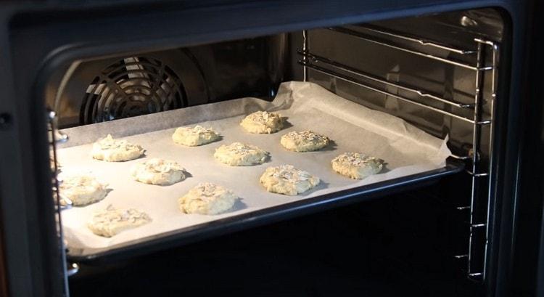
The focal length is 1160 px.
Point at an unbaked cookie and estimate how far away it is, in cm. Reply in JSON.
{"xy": [116, 221], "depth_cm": 126.6}
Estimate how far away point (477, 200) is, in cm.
131.7
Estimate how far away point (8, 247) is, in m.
1.052
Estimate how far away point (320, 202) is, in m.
1.276
